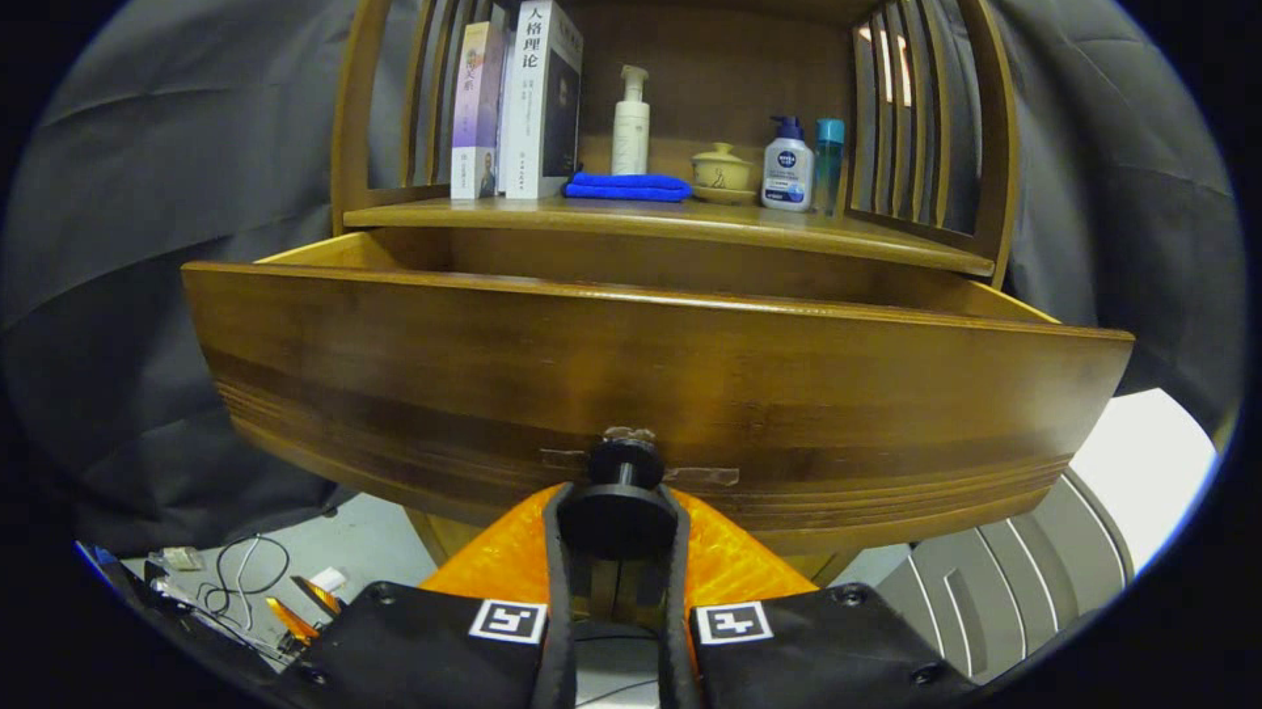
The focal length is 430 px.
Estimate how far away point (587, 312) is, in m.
0.132
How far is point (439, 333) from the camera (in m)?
0.141
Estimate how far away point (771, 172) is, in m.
0.487
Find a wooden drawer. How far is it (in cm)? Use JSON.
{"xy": [644, 383], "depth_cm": 13.9}
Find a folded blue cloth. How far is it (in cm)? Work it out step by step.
Position in the image: (627, 186)
Edge pixels: (564, 185), (691, 189)
Size in the image = √((691 − 564)² + (189 − 185)²) = 127 px
True size ≈ 13.8 cm
Distance = focal length × true size ÷ size in the image = 430 × 13.8 ÷ 127 = 46.7 cm
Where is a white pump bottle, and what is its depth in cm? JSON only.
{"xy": [632, 125], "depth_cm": 47.0}
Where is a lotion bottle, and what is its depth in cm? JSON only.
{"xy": [786, 168], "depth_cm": 47.5}
